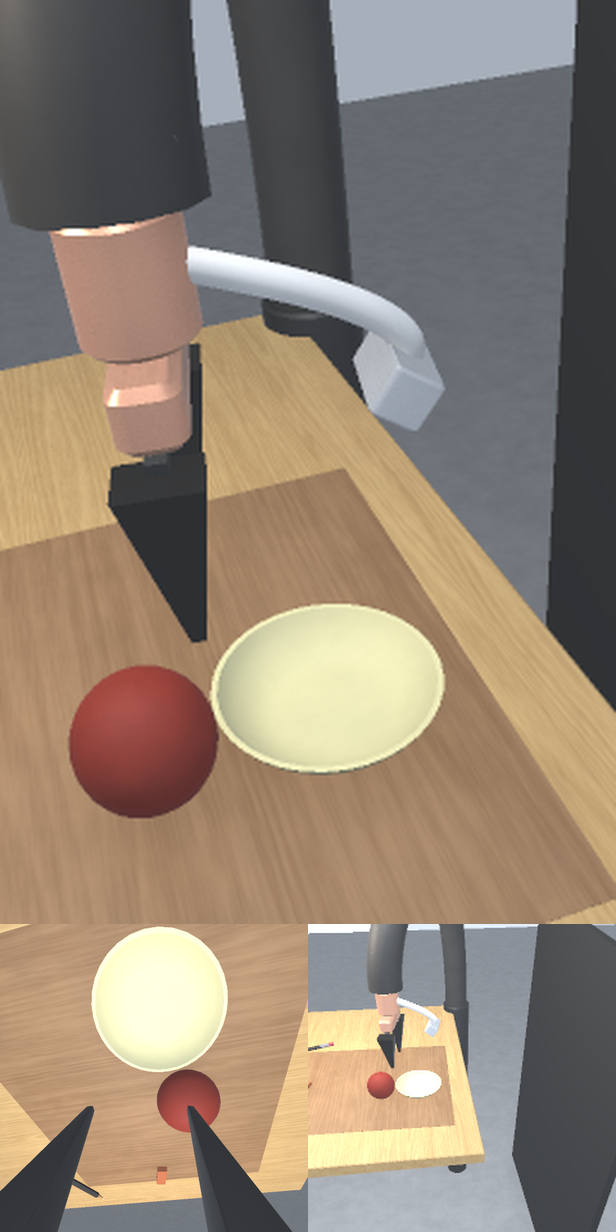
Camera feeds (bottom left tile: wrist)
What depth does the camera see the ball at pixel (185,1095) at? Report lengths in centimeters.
Depth: 15.1 cm.
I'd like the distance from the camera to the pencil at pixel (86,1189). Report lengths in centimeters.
35.5 cm or so.
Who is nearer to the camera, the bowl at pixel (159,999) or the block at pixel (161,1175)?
The bowl.
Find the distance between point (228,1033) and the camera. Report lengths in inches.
Its depth is about 6.9 in.
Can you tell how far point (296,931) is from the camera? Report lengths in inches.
The depth is 5.1 in.
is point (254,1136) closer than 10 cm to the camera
no
